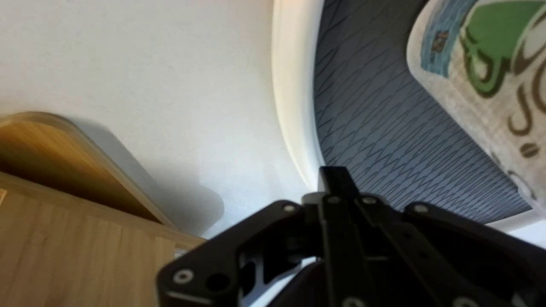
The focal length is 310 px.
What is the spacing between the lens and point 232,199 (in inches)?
9.75

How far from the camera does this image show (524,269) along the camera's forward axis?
0.092 meters

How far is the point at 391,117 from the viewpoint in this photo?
0.679 ft

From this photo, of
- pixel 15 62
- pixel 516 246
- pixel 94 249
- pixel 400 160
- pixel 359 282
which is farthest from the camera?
pixel 400 160

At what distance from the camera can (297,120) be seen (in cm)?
17.5

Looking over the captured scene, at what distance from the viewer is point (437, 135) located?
230 mm

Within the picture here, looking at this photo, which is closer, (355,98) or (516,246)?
(516,246)

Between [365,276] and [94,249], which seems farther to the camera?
[94,249]

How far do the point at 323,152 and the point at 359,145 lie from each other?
27 millimetres

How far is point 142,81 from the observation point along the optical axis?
16.7 centimetres

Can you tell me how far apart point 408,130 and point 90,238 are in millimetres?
209

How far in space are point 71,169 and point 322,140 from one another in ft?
0.495

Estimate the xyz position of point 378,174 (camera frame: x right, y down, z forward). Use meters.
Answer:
(0.079, 0.015, 0.241)

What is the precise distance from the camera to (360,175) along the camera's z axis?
0.236 meters

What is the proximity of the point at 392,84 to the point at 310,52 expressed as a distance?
6.5 centimetres

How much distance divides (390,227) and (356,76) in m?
0.103

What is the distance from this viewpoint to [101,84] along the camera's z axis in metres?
0.163

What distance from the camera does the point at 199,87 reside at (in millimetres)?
177

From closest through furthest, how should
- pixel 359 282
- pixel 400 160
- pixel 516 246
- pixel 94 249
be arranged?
pixel 359 282 < pixel 516 246 < pixel 94 249 < pixel 400 160

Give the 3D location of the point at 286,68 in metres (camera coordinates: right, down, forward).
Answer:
(0.006, -0.044, 0.158)

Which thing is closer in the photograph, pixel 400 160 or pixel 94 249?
pixel 94 249

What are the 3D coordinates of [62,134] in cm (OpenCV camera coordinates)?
(-11.2, -1.1, 16.5)

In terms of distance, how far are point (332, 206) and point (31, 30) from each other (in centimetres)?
15.2
